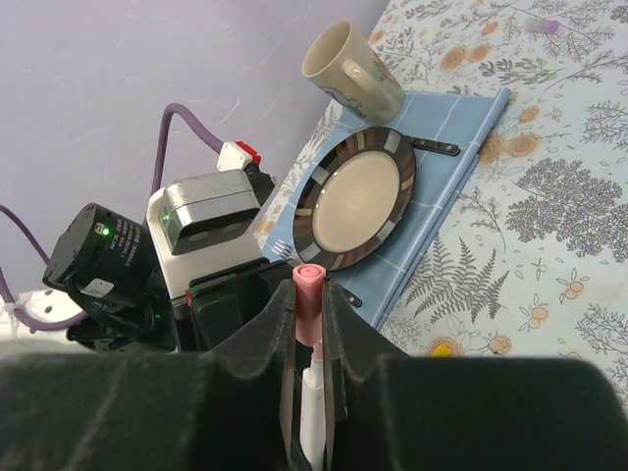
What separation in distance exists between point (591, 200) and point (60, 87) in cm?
68.9

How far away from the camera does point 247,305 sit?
21.4cm

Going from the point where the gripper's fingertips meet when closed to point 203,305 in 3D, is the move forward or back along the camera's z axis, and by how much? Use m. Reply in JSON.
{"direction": "forward", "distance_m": 0.040}

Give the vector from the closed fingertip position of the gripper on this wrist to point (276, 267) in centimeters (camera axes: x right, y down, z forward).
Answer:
(-2.0, -0.3, 7.2)

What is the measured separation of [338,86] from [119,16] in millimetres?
349

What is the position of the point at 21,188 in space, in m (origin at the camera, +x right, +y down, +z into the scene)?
(-0.450, -0.078, 0.585)

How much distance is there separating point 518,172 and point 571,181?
53 mm

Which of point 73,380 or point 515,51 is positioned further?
point 515,51

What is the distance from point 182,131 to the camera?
0.664m

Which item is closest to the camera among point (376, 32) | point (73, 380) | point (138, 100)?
point (73, 380)

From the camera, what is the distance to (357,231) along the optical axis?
0.524 m

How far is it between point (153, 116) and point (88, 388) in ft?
2.256

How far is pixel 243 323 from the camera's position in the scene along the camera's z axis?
0.693 ft

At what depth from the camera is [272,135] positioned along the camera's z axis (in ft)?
2.443

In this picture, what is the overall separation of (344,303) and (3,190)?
0.669 meters

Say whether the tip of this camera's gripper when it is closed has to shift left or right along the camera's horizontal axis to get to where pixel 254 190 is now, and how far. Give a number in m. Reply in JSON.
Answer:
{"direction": "left", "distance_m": 0.029}

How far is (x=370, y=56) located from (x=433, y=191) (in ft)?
0.676

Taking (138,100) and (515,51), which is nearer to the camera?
(515,51)

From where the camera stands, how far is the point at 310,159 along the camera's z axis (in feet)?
2.324

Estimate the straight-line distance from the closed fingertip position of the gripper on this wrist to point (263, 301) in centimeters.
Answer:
7.6

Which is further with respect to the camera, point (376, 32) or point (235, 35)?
point (376, 32)

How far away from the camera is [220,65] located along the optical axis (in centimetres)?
65.8

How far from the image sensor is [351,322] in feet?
0.328

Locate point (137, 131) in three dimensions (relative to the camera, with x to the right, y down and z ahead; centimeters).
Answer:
(-29.2, -17.8, 63.4)

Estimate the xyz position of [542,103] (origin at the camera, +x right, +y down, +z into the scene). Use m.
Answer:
(0.246, -0.147, 0.412)

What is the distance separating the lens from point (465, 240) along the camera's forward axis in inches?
16.33

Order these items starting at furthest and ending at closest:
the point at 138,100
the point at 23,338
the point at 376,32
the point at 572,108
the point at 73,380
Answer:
the point at 376,32
the point at 138,100
the point at 572,108
the point at 23,338
the point at 73,380
